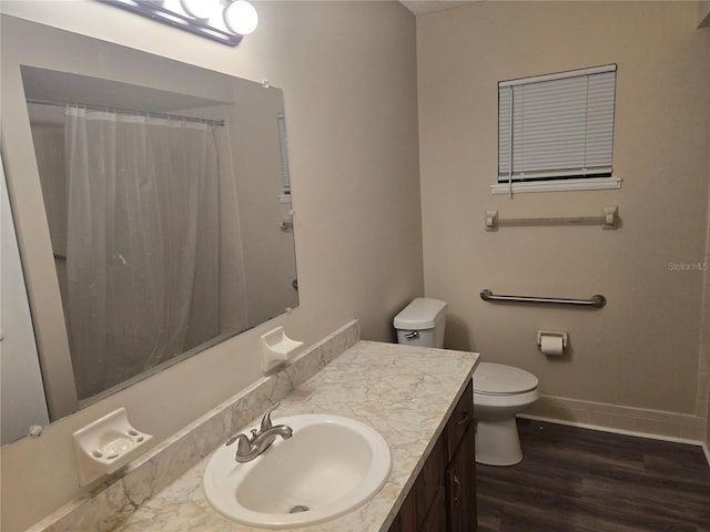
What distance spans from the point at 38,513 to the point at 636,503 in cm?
231

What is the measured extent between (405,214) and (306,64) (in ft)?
3.86

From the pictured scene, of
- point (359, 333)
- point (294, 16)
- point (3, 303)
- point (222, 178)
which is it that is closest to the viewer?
point (3, 303)

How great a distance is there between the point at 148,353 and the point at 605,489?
218 centimetres

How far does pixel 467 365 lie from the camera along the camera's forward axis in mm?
1656

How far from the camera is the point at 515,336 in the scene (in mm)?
2818

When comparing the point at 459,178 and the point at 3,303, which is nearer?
the point at 3,303

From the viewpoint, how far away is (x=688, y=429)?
2502 mm

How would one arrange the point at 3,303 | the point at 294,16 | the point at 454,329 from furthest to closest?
the point at 454,329
the point at 294,16
the point at 3,303

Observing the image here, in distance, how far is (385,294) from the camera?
7.77 ft

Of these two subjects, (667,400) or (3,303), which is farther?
(667,400)

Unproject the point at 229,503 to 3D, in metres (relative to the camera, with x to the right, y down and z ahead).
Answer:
(-0.27, 0.51, 0.98)

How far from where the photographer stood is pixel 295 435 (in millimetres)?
1273

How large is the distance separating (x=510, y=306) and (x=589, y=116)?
1.15 meters

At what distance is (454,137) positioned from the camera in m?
2.77

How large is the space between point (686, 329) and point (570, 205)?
886 mm

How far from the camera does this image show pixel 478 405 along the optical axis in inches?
89.9

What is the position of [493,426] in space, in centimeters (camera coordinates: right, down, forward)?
(73, 84, 240)

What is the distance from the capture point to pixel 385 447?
116cm

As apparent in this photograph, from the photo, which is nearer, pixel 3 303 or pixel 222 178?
pixel 3 303

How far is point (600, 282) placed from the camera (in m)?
2.55

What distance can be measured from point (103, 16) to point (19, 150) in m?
0.37

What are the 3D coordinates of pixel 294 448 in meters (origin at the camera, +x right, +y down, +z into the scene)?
(-0.17, 0.51, 1.27)
